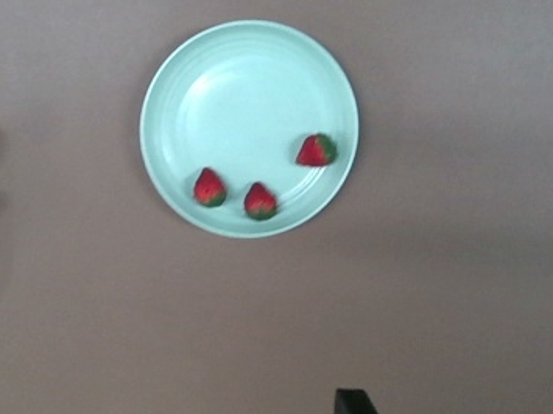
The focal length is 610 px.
The spot at pixel (184, 109) is at a depth of 56.2cm.
The spot at pixel (179, 315) is at a depth of 61.4cm.
The spot at pixel (187, 249) is at a depth of 60.0cm.
The spot at pixel (377, 315) is at a depth of 62.7cm.
The spot at pixel (103, 210) is at a depth of 58.5cm.
The spot at pixel (438, 100) is at a depth of 58.4cm.
Between the spot at pixel (187, 249) and the spot at pixel (257, 347), the distance is 12.6cm.
The estimated depth of the spot at pixel (257, 347) from the camera is 62.7cm.
